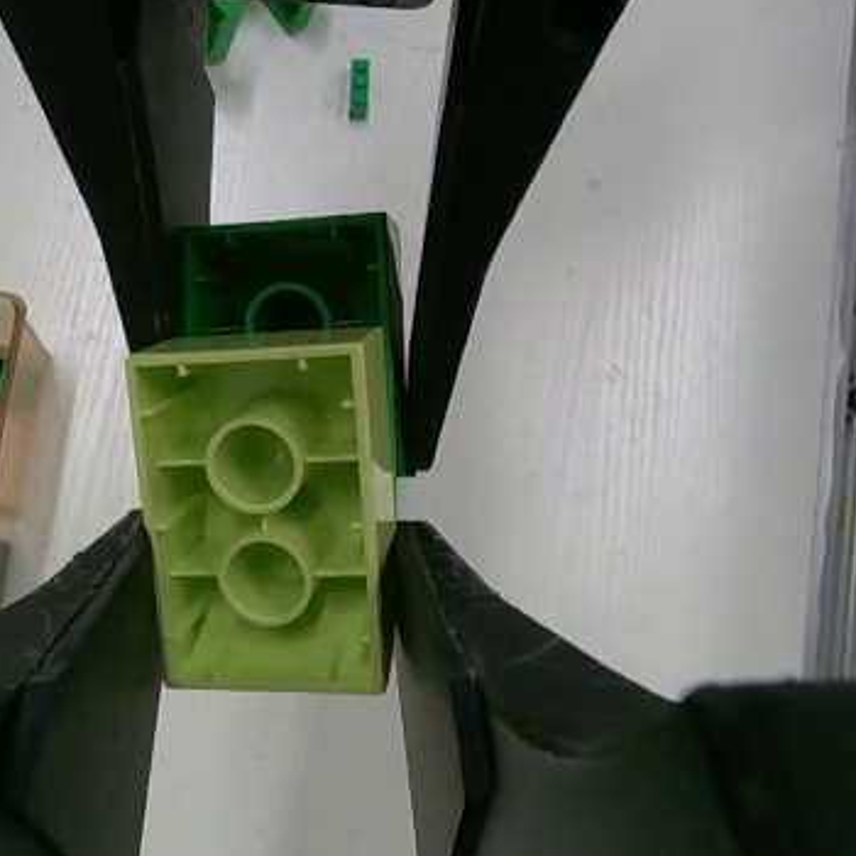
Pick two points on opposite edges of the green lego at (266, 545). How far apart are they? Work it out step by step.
True size ≈ 4.9 cm
Edge pixels: (256, 337), (274, 689)
Apparent size = √((274 − 256)² + (689 − 337)²) = 352 px
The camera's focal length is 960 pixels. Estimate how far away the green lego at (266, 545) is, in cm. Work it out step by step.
Distance = focal length × true size / apparent size = 960 × 4.9 / 352 = 13.4 cm
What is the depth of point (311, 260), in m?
0.145
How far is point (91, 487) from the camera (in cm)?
38.9
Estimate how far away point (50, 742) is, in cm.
8.3
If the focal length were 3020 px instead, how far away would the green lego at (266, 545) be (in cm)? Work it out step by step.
Distance = focal length × true size / apparent size = 3020 × 4.9 / 352 = 42.0 cm
